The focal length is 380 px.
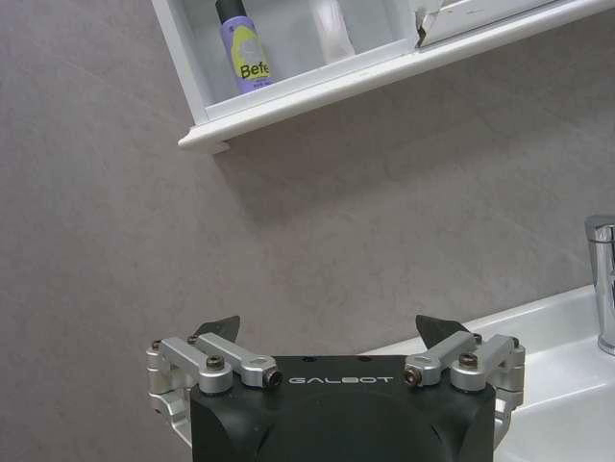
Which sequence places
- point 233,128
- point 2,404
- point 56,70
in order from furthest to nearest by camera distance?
point 2,404, point 56,70, point 233,128

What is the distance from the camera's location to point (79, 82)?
39.2 cm

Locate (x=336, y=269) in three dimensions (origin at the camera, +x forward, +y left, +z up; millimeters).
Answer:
(425, -31, -37)

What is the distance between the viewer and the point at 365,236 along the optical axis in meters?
0.42

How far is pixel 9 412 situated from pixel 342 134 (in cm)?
51.5

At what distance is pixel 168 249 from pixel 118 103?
16.4cm

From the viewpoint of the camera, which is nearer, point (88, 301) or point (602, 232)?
point (602, 232)

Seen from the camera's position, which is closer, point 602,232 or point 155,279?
point 602,232

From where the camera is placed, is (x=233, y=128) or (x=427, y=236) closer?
(x=233, y=128)

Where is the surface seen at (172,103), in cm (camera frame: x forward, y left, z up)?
(39.6, 14.4, 14.0)

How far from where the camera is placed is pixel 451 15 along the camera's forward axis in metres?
0.30

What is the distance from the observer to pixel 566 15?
0.30 m

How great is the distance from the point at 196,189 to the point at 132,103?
0.364ft

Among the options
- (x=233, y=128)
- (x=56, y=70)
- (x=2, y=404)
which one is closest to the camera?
(x=233, y=128)

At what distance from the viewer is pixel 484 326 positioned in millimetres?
416

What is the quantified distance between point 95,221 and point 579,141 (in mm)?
536

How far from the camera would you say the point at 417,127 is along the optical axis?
0.40 meters

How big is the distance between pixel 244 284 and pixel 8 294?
0.27 metres

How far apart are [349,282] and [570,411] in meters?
0.24

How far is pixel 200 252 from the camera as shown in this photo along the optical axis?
42.2cm

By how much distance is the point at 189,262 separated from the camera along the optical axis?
0.42 meters

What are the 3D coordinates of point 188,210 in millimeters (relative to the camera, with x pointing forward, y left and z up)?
(415, 132, 28)

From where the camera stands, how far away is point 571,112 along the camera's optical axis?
398mm
